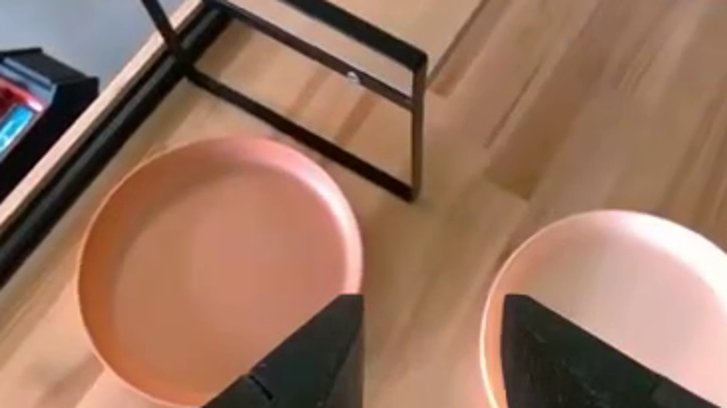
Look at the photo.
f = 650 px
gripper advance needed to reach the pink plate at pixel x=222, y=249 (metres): 0.31
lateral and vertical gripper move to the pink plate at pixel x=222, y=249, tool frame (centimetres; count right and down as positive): (-12, 12)
